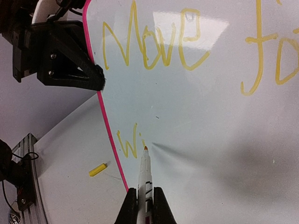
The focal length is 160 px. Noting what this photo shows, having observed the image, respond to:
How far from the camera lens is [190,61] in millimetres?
106

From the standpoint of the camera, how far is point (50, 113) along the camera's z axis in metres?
0.521

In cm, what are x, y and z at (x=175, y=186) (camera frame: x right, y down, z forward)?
(3.3, 8.2, 16.3)

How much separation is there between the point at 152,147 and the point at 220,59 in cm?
10.3

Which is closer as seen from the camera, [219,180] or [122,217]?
[122,217]

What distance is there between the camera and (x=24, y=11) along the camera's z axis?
0.462ft

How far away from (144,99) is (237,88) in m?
0.076

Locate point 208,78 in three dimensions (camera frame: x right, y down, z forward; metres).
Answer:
(0.043, -0.023, 0.104)

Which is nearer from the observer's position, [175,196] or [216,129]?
[216,129]

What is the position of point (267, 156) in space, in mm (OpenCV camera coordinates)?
(94, 34, 98)

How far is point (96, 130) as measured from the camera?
43.1cm

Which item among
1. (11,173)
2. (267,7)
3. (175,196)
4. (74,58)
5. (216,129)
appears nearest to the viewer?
(267,7)

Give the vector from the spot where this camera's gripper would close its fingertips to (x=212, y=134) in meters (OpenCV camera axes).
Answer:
(0.050, -0.034, 0.024)

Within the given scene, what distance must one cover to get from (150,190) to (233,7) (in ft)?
0.426

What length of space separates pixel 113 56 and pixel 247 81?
11.2 cm

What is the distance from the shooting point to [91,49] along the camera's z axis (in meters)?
0.149

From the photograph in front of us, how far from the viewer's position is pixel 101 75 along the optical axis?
15.4cm

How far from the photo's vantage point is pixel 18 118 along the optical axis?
1.464ft

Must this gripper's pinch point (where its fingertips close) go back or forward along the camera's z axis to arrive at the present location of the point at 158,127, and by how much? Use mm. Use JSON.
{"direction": "forward", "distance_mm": 51}

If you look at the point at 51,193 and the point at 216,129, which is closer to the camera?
the point at 216,129

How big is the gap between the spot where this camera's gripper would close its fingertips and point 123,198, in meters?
0.212

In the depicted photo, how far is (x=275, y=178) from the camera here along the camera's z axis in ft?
0.322

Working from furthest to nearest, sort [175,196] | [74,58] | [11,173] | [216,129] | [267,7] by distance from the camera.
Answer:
[11,173], [175,196], [74,58], [216,129], [267,7]

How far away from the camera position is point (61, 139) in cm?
45.4

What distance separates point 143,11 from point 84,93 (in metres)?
0.528

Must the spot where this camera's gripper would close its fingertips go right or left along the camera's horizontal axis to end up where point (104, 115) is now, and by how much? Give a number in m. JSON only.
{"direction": "left", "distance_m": 0.049}

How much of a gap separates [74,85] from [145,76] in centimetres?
8.5
